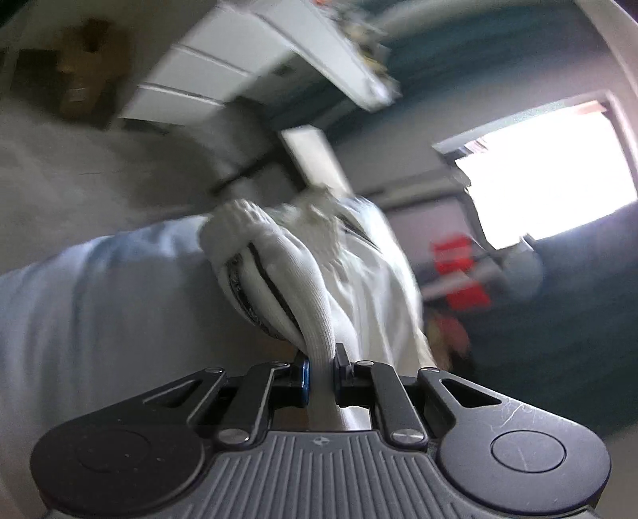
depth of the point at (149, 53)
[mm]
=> 600 millimetres.
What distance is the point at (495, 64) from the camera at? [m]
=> 1.110 metres.
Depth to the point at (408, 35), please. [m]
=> 1.260 metres.
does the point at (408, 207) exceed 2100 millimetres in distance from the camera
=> No.
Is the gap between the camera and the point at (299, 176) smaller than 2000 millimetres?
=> Yes.
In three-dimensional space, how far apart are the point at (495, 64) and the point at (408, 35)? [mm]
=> 527 millimetres.
